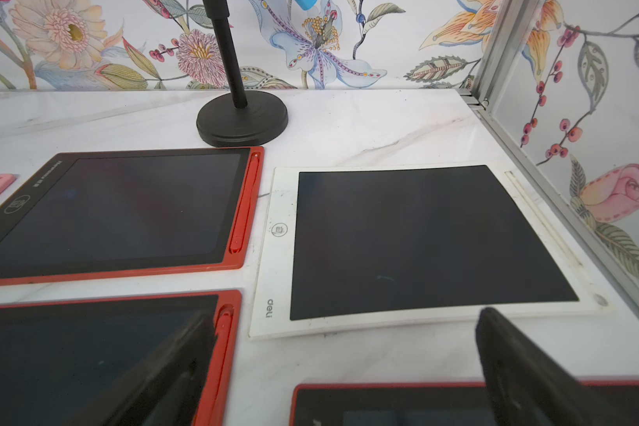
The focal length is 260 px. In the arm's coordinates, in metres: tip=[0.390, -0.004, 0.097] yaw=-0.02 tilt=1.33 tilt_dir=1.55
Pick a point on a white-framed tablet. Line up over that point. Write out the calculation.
White-framed tablet: pixel (403, 244)
Going straight down, the gripper lands at: (339, 396)
Gap right in the image: about 0.052 m
Gap up in the image: about 0.097 m
Image right, in the arm's axes = (cos(yaw), sin(yaw)) = (cos(-0.02), sin(-0.02)) = (1.000, -0.020)
Image up, in the arm's axes = (-sin(yaw), cos(yaw)) = (0.020, 1.000)
Move = gap right * image right + gap up * image up = 0.052 * (1.000, -0.020) + 0.097 * (0.020, 1.000) = (0.054, 0.096) m
Target = tip + move = (0.390, -0.004) + (0.054, 0.096) = (0.444, 0.092) m
Length of the move = sqrt(0.054^2 + 0.096^2) = 0.110 m
Already lined up (within 0.02 m)? 0.110 >= 0.02, so no
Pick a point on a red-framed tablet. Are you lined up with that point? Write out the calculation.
Red-framed tablet: pixel (129, 213)
Going straight down, the gripper lands at: (339, 396)
Gap right in the image: about -0.187 m
Gap up in the image: about 0.118 m
Image right, in the arm's axes = (cos(yaw), sin(yaw)) = (cos(-0.02), sin(-0.02)) = (1.000, -0.020)
Image up, in the arm's axes = (-sin(yaw), cos(yaw)) = (0.020, 1.000)
Move = gap right * image right + gap up * image up = -0.187 * (1.000, -0.020) + 0.118 * (0.020, 1.000) = (-0.185, 0.122) m
Target = tip + move = (0.390, -0.004) + (-0.185, 0.122) = (0.205, 0.118) m
Length of the move = sqrt((-0.185)^2 + 0.122^2) = 0.222 m
Lined up (within 0.02 m)? 0.222 >= 0.02, so no
